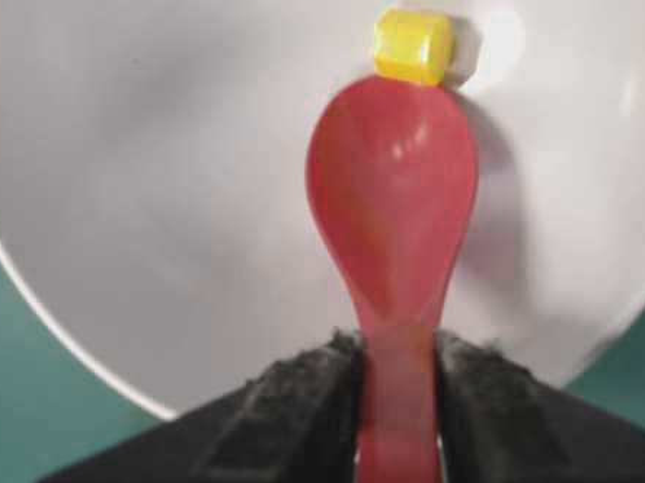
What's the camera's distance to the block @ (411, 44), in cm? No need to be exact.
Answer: 20 centimetres.
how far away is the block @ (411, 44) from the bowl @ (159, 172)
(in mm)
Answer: 64 millimetres.
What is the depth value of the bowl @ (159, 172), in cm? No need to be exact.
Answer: 22 centimetres.
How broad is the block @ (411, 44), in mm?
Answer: 19 millimetres.
